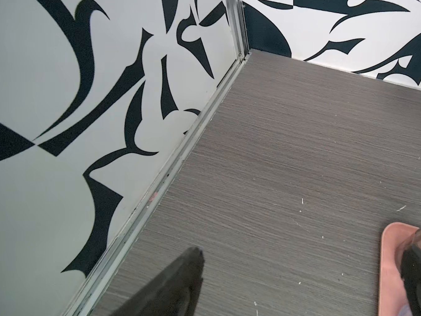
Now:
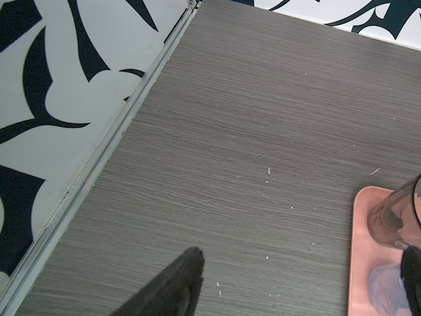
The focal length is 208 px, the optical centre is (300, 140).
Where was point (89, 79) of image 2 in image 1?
[163, 117]
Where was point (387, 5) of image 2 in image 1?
[409, 57]
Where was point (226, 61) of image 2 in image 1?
[268, 104]
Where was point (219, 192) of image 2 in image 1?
[258, 218]
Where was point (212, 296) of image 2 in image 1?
[250, 314]
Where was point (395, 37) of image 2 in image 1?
[418, 83]
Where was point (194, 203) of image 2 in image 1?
[237, 226]
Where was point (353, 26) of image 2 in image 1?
[378, 74]
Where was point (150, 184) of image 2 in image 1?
[202, 206]
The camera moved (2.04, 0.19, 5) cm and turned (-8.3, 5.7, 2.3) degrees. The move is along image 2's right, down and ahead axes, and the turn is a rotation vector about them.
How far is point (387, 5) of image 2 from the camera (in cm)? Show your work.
In image 1: (409, 57)
Lens distortion: small, but non-square pixels can throw off triangulation
Depth by eye ≈ 49.5 cm
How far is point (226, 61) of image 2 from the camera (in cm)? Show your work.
In image 1: (268, 104)
Lens distortion: small, but non-square pixels can throw off triangulation
Depth by eye ≈ 43.2 cm
